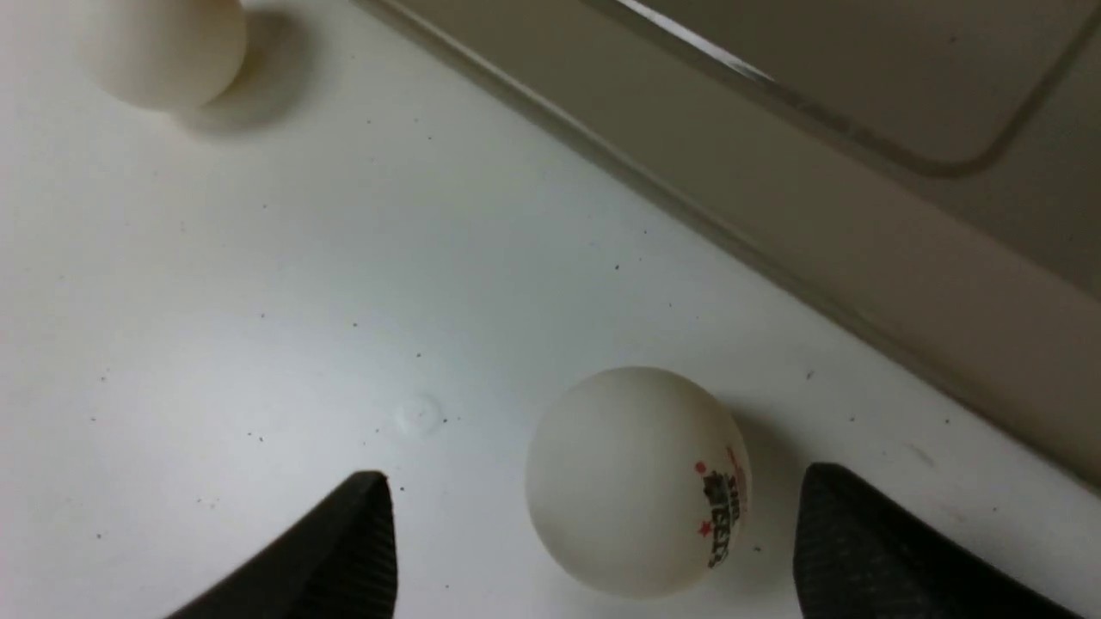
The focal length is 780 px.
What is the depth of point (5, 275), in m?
0.204
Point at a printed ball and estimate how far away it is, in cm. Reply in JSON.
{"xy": [637, 482], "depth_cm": 12.8}
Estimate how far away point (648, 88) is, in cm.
19.7
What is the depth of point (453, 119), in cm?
20.4
